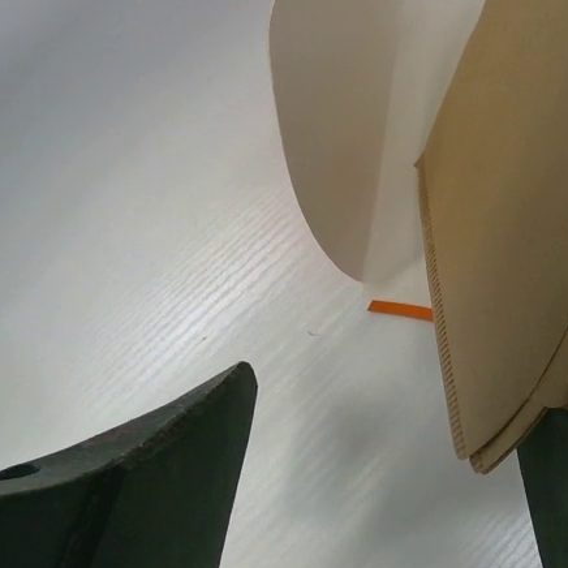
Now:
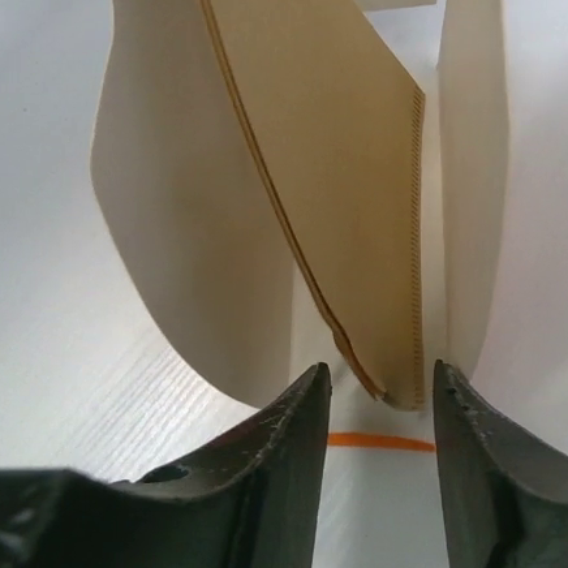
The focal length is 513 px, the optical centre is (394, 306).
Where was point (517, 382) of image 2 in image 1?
hidden
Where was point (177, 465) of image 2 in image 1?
on the gripper
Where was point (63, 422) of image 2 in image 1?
[168, 232]
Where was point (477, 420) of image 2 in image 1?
on the gripper
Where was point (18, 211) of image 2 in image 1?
[145, 51]
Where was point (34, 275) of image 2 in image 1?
[154, 108]
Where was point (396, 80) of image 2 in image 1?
out of view
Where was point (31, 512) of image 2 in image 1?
on the gripper
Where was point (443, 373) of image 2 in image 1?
on the gripper
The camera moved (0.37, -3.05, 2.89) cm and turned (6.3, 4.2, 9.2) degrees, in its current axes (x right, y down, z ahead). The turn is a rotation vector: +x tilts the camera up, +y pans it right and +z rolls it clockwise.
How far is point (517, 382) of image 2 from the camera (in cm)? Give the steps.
In image 1: hidden, so can't triangulate
Depth by eye ≈ 16.8 cm
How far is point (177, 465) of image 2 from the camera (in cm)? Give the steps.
In image 1: it moves with the camera, so can't triangulate
Depth by eye ≈ 7.8 cm
